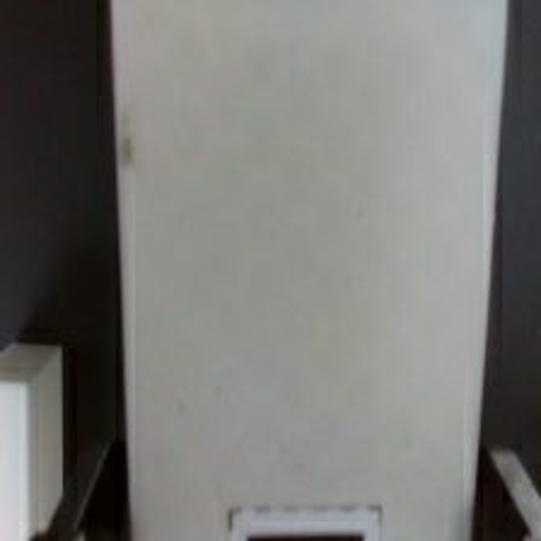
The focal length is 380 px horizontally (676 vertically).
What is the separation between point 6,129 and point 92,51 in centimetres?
4.1

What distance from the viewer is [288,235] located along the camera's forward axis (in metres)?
0.062

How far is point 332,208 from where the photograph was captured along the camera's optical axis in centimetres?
6.2

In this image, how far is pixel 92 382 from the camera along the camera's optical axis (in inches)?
6.79

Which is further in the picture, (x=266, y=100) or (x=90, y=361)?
(x=90, y=361)

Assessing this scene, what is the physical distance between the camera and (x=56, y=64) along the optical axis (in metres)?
0.160

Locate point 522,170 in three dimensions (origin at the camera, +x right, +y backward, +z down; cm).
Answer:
(12.1, -18.7, -2.6)

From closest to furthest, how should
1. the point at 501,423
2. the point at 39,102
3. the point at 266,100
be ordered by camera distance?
1. the point at 266,100
2. the point at 39,102
3. the point at 501,423

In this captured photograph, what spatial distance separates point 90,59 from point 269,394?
0.449ft

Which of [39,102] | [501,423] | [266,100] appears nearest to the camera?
[266,100]

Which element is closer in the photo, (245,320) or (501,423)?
(245,320)

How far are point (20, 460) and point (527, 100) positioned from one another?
9.42 inches

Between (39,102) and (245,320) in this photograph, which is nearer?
(245,320)

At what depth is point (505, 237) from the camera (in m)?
0.189

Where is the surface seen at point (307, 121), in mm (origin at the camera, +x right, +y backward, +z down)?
(5, -61, -13)

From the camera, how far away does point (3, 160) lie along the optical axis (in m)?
0.161

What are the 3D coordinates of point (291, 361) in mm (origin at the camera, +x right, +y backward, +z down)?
(3, -65, 9)

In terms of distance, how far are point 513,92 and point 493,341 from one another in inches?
2.71

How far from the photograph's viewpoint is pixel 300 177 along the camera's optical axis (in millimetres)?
61

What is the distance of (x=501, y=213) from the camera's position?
0.187 meters

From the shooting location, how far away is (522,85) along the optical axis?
0.183m
